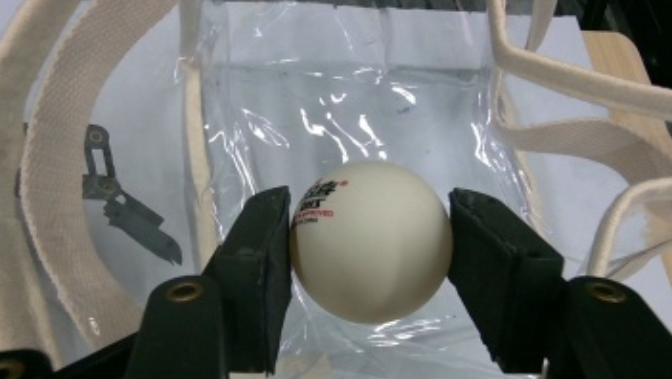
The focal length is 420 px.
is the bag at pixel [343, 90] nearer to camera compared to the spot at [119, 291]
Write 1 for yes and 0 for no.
0
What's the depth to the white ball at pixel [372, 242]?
It's about 3.3 inches away.
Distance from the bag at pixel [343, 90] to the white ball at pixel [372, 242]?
~9.8 inches
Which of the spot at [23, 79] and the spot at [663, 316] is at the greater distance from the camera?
Farther: the spot at [663, 316]
